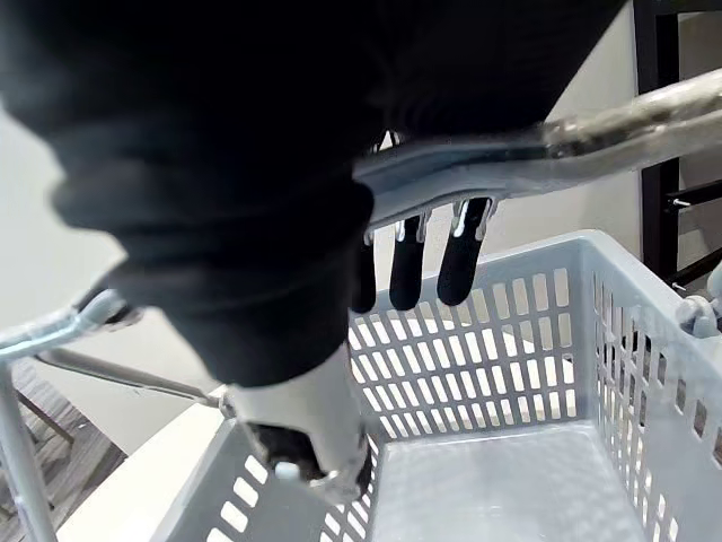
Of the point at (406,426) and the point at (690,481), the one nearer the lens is the point at (690,481).
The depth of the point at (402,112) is 7.0 centimetres.
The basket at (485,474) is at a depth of 30.6 centimetres.
